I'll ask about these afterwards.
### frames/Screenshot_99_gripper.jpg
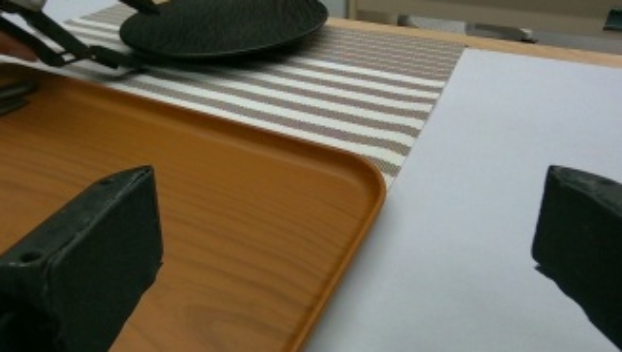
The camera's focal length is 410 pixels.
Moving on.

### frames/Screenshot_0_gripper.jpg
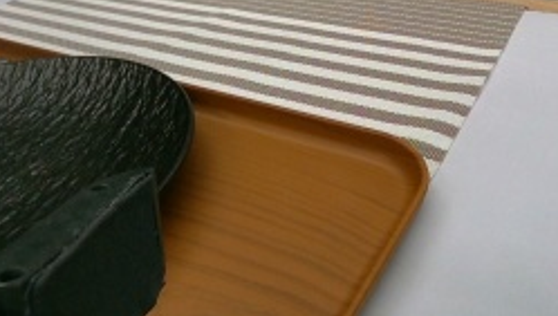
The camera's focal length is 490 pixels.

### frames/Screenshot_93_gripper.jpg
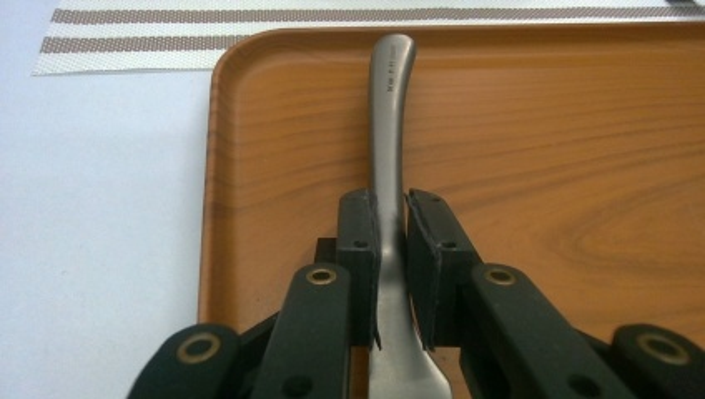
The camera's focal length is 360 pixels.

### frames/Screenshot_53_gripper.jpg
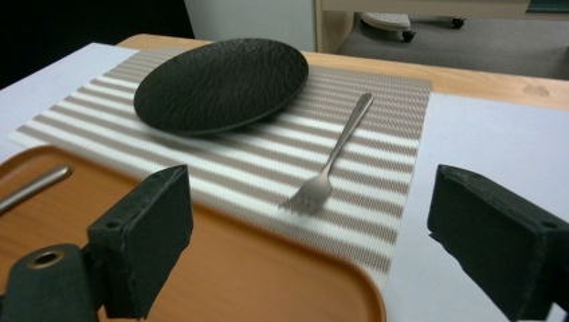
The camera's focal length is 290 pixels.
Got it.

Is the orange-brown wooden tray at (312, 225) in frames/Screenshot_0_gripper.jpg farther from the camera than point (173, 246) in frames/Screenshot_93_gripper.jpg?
yes

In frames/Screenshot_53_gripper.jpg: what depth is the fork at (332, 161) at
25.8 cm

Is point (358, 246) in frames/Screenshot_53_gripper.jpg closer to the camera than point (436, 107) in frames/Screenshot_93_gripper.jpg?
no

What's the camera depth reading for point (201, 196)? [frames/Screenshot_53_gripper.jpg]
25.1 cm

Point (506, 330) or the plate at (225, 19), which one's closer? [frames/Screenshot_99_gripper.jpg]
point (506, 330)

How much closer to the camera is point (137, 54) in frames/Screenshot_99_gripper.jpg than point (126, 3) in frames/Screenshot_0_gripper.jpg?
6.9 cm

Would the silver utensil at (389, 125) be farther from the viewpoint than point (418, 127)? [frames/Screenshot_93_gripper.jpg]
no

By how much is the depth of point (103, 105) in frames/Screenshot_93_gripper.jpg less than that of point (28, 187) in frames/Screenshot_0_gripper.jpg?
8.1 cm

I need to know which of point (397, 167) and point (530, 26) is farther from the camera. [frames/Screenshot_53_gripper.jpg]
point (530, 26)

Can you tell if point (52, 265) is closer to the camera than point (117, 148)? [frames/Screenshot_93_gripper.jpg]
yes

